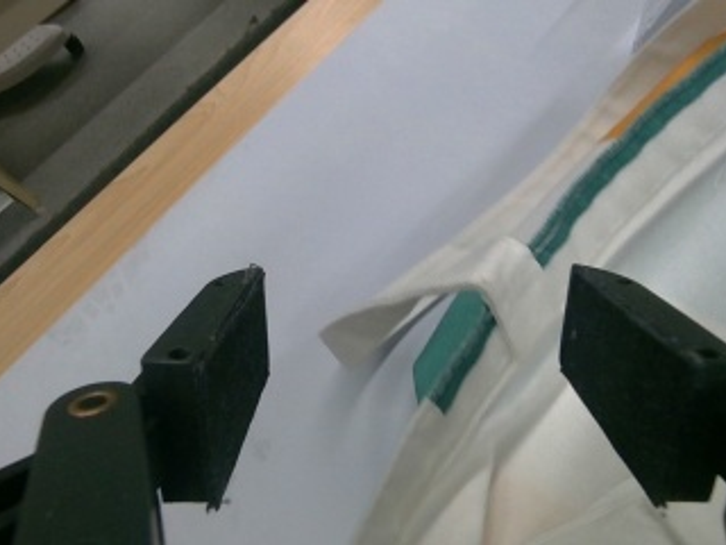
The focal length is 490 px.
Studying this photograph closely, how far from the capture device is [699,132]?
0.584ft

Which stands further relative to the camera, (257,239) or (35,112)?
(35,112)

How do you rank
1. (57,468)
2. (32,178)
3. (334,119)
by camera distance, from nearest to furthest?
(57,468), (334,119), (32,178)

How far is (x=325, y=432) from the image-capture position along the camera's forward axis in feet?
0.881

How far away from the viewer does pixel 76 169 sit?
131.8cm

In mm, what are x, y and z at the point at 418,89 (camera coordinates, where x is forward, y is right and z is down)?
(368, 42, -137)

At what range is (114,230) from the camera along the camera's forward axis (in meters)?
0.390

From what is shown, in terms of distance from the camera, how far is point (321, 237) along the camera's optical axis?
1.074 ft

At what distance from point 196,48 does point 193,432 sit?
1.605 m

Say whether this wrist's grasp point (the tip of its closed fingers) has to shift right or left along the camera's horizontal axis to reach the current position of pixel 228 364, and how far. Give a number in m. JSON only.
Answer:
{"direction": "left", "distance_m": 0.032}

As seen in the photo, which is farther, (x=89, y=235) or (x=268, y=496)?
(x=89, y=235)

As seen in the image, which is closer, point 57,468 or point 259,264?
point 57,468

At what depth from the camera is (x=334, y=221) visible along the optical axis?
1.085 ft

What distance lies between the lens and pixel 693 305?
8.93 inches

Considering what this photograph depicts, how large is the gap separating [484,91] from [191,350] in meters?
0.335

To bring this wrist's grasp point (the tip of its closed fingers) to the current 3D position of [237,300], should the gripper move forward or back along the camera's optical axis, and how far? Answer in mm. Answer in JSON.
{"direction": "back", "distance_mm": 26}

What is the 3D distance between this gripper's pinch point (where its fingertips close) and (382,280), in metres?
0.190

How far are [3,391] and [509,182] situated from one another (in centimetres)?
35.9

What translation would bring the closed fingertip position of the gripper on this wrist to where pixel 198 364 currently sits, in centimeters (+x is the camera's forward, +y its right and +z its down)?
(-4.4, -3.3, 0.6)

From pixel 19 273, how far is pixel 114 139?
3.562 ft

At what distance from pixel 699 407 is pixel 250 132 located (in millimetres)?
369

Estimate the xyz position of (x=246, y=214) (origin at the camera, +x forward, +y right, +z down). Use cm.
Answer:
(34.9, -8.3, -4.1)

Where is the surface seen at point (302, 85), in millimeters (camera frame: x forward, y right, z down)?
(398, -49, -152)

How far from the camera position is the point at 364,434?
0.263 meters

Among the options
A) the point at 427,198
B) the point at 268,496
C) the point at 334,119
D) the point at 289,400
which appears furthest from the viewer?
the point at 334,119

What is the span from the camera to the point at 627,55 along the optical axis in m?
0.342

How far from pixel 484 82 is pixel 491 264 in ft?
0.841
